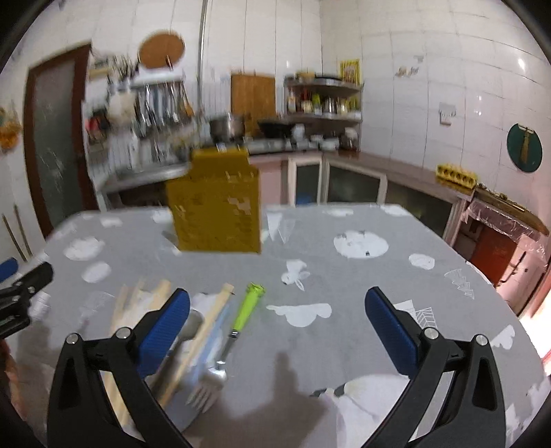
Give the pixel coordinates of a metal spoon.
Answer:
[186,331]

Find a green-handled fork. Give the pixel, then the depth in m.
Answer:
(238, 327), 0.220 m

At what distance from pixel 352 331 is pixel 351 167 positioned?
1.346 metres

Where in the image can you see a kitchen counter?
[396, 165]

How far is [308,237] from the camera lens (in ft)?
1.334

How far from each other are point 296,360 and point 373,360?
8.5 cm

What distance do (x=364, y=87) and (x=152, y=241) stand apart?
6.877 ft

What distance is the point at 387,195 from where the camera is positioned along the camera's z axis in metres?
1.220

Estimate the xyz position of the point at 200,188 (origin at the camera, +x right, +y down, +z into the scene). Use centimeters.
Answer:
(-11.7, -5.8, 31.3)

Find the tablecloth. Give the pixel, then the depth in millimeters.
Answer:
[344, 276], 307 millimeters

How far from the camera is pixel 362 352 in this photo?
0.189 metres

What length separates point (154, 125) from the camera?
3.875 ft

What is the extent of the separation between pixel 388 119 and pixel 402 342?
1982 millimetres

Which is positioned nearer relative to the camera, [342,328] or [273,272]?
[342,328]

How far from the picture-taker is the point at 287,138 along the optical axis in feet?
4.911

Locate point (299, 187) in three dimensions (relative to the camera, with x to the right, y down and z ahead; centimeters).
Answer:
(17.5, -28.4, 155.6)

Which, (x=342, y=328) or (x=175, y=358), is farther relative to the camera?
(x=342, y=328)

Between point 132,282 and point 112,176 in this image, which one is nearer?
point 132,282

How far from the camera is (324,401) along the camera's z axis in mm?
143

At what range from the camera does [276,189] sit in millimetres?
1502

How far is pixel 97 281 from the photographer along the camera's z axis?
26.1cm
